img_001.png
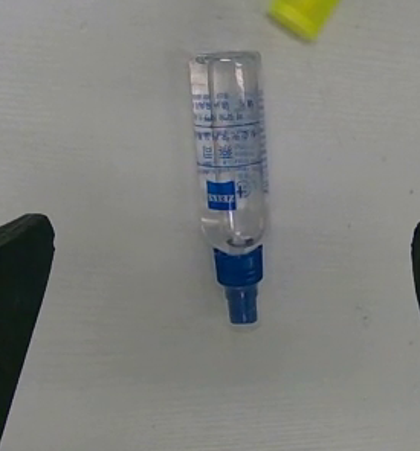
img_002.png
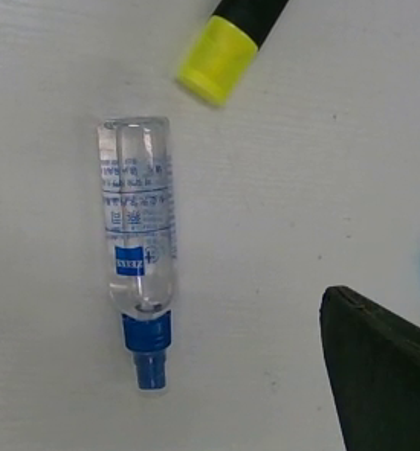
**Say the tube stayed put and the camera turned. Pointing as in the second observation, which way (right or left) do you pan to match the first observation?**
left

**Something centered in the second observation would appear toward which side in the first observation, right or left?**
right

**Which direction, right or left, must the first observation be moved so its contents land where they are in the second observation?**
left

